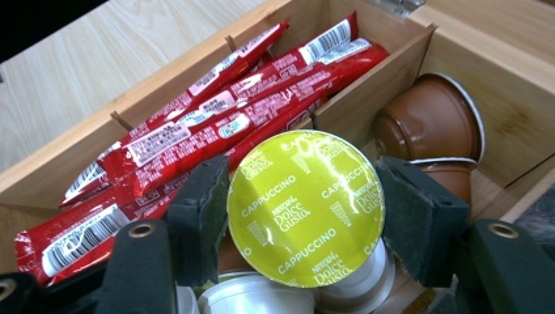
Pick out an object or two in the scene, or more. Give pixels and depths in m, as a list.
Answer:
- brown capsule [429, 121]: 0.126 m

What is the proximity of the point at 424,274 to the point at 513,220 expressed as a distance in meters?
0.040

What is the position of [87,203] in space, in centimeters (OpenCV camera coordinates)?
(-8.1, 2.0, 12.1)

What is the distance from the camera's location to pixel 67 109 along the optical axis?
26.3cm

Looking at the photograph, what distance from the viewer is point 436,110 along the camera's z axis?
12.6 cm

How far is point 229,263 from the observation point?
9.6 cm

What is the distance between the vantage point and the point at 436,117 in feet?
0.411

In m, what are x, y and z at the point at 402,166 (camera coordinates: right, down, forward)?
(0.038, 0.003, 0.085)

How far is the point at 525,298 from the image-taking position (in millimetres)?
45

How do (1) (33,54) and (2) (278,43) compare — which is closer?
(2) (278,43)

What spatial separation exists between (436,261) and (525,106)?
8.6 centimetres

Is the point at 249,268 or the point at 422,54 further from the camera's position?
the point at 422,54

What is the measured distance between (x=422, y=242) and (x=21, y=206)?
6.99 inches

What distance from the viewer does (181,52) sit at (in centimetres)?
26.8

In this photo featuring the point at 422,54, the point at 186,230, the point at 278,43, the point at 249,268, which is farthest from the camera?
the point at 278,43

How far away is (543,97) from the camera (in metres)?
0.105

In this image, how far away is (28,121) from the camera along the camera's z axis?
0.872 feet

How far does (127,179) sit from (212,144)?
0.036 m
